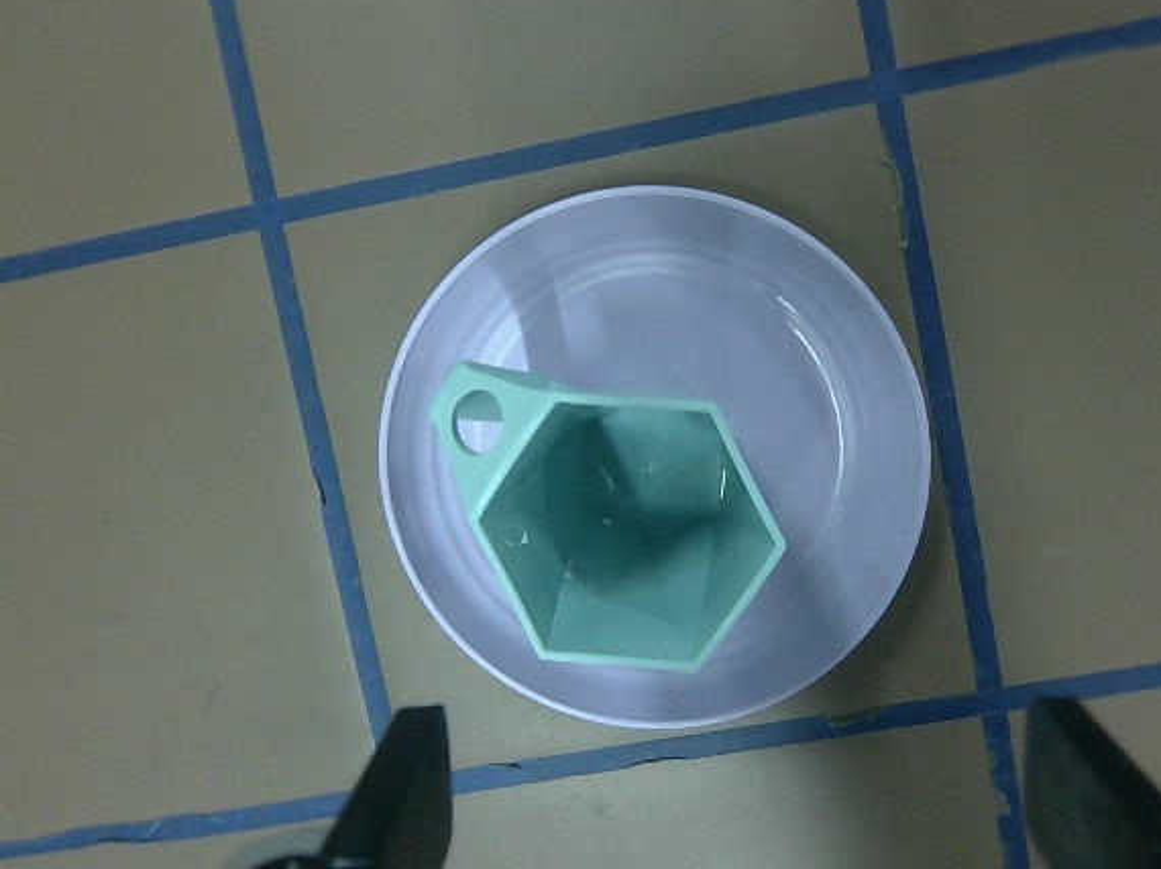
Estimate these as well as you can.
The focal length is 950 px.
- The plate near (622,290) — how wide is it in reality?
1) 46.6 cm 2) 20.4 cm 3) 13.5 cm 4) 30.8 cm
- 2
